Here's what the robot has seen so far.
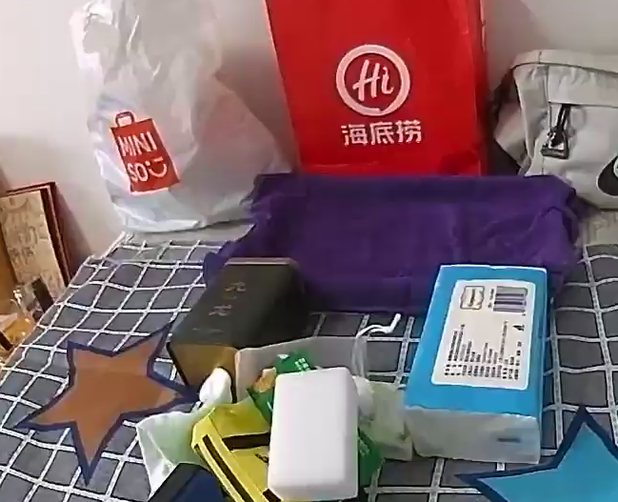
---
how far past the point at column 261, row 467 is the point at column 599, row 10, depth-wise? It's 256 millimetres farther away.
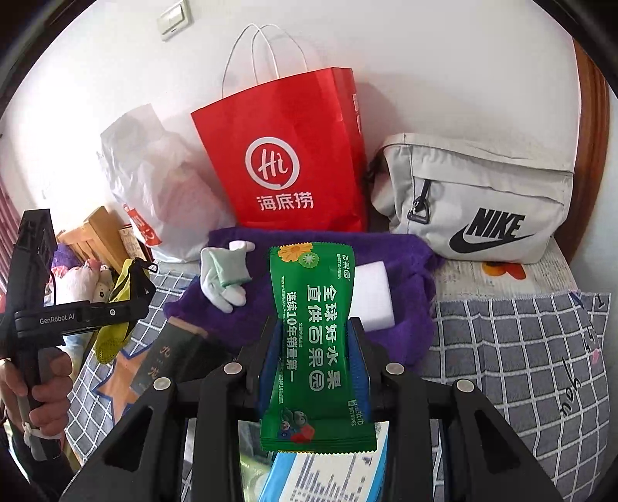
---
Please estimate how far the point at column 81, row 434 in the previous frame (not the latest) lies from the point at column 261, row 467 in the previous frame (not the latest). It's about 219 millimetres.
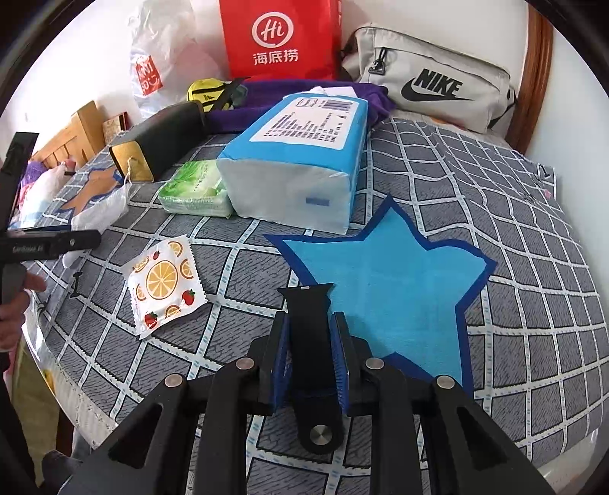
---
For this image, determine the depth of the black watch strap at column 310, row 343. 111 millimetres from the camera.
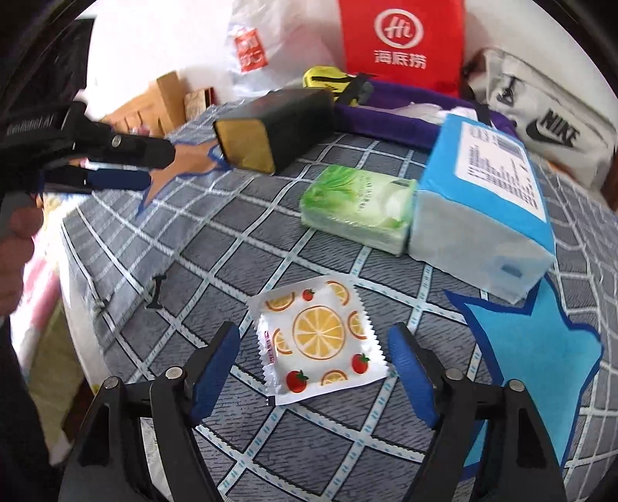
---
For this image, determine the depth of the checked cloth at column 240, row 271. Looks like 154 millimetres.
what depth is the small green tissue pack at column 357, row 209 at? The small green tissue pack at column 357, row 209 sits about 147 millimetres away.
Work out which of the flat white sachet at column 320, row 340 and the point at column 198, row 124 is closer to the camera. The closer one is the flat white sachet at column 320, row 340.
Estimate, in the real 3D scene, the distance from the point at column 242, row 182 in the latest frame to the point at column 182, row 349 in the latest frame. Around 163 millimetres.
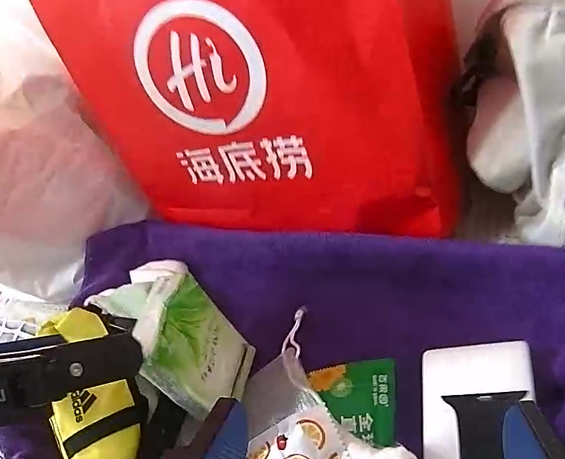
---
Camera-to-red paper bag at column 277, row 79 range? Maybe 228 millimetres.
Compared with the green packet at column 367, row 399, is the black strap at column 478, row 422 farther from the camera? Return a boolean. False
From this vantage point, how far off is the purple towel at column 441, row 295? Roughly 247 millimetres.
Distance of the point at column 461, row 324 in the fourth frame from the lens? The camera is 113 millimetres from the point at column 461, row 324 in the fourth frame.
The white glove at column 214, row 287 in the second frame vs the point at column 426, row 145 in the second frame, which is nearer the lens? It's the point at column 426, row 145 in the second frame.
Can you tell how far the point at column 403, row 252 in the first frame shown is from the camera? 611 millimetres from the camera.
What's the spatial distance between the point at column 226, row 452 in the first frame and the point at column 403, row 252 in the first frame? Roughly 313 millimetres in a straight line.
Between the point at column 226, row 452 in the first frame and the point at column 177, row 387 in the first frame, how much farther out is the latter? I'd say 147 millimetres.
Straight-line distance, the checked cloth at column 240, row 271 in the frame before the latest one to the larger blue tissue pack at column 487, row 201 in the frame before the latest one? 155 millimetres
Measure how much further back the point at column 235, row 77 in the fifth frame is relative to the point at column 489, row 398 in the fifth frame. Approximately 84 millimetres.
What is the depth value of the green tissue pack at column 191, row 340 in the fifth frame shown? It's 234 millimetres away.
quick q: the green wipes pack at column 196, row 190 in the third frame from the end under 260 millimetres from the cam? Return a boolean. True
